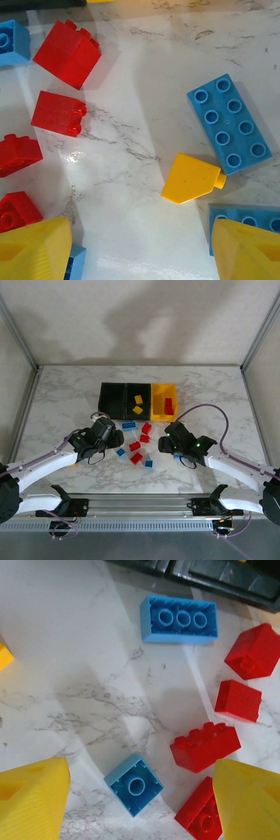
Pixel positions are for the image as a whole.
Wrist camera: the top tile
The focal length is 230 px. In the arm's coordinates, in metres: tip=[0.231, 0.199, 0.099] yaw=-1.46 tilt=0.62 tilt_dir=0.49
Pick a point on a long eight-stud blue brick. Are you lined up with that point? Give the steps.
Long eight-stud blue brick: at (228, 125)
Where the gripper would land if lowered straight down: (171, 203)
Error right in the image ~ 0.041 m
Error up in the image ~ 0.055 m
Image right, in the arm's axes = (cos(yaw), sin(yaw)) = (cos(-1.46), sin(-1.46)) = (0.111, -0.994)
Image up, in the arm's axes = (-sin(yaw), cos(yaw)) = (0.994, 0.111)
Move = error right * image right + error up * image up = 0.041 * (0.111, -0.994) + 0.055 * (0.994, 0.111) = (0.059, -0.035) m
Goal = tip + move = (0.231, 0.199) + (0.059, -0.035) = (0.290, 0.164) m
Distance to move = sqrt(0.059**2 + (-0.035)**2) = 0.069 m
Lined up (within 0.02 m)? 0.069 >= 0.02, so no
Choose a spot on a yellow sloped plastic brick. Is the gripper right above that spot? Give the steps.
Yellow sloped plastic brick: at (190, 178)
Where the gripper would land if lowered straight down: (171, 203)
Error right in the image ~ 0.016 m
Error up in the image ~ 0.020 m
Image right, in the arm's axes = (cos(yaw), sin(yaw)) = (cos(-1.46), sin(-1.46)) = (0.111, -0.994)
Image up, in the arm's axes = (-sin(yaw), cos(yaw)) = (0.994, 0.111)
Move = error right * image right + error up * image up = 0.016 * (0.111, -0.994) + 0.020 * (0.994, 0.111) = (0.022, -0.014) m
Goal = tip + move = (0.231, 0.199) + (0.022, -0.014) = (0.253, 0.185) m
Distance to move = sqrt(0.022**2 + (-0.014)**2) = 0.026 m
Lined up (within 0.02 m)? 0.026 >= 0.02, so no
